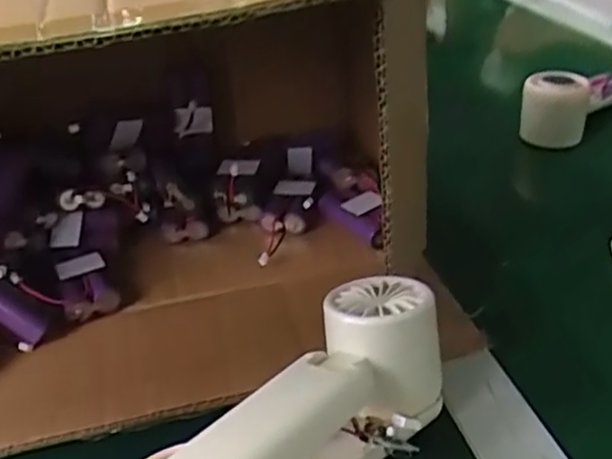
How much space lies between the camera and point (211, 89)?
1.718 feet

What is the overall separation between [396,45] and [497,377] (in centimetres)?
19.4

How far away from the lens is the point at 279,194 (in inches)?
21.23

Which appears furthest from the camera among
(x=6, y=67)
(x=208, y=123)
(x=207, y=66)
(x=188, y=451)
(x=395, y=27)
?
(x=208, y=123)

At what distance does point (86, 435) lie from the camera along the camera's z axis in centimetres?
36.8

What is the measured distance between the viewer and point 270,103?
22.76 inches

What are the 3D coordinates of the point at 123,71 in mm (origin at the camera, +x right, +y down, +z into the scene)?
(-116, -101, 446)

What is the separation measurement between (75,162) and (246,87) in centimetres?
14.3

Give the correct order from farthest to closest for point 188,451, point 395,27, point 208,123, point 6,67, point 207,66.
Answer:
point 208,123 → point 207,66 → point 6,67 → point 395,27 → point 188,451

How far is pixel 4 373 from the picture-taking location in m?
0.407

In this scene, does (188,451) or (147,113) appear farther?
(147,113)

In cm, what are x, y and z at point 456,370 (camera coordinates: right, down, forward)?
(8.5, 7.9, 39.6)

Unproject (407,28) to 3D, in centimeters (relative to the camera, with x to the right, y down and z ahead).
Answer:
(5.6, -11.1, 38.9)

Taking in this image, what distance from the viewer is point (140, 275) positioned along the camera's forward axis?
1.633 feet

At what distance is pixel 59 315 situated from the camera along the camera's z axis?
44.0cm

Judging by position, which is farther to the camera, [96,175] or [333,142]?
[333,142]

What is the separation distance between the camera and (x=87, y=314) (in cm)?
44.8

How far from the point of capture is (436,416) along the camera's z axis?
1.168 ft

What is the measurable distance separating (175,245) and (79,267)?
7.9cm

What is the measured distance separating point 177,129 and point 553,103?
33.1 cm

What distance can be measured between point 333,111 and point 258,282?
215mm

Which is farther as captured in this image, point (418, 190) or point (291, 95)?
point (291, 95)

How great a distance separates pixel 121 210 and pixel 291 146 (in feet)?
0.507
